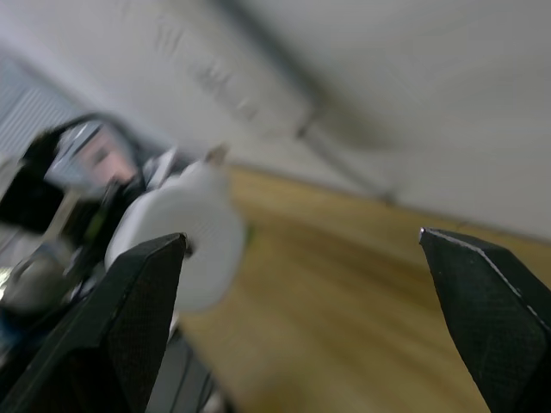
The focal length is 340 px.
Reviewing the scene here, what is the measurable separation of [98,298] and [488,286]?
0.079 m

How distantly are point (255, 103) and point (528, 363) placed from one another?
0.205 meters

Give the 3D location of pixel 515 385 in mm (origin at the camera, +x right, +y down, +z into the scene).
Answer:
(45, 34, 63)

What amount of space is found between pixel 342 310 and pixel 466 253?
1.030 feet

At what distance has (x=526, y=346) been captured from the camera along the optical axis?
0.060 metres

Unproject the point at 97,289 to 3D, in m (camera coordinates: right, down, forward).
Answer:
(-0.036, 0.017, 0.067)

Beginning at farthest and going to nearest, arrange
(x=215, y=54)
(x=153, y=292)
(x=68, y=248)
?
(x=68, y=248) → (x=215, y=54) → (x=153, y=292)

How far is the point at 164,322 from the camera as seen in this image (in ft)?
0.265

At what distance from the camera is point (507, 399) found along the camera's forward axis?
0.064 metres

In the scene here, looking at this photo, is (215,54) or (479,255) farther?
(215,54)

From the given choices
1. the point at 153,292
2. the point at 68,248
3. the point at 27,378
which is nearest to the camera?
the point at 27,378

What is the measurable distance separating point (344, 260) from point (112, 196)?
0.261m

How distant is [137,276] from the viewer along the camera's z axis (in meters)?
0.071

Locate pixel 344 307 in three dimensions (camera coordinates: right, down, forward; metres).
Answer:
(0.076, 0.115, 0.373)

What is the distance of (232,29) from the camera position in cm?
19.1

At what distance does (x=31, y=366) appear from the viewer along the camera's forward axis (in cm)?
5.6

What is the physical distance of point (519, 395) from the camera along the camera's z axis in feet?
0.203

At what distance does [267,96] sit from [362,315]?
0.825ft

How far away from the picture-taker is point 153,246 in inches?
3.39

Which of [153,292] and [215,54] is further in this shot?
[215,54]

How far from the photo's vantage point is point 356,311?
36.1 centimetres
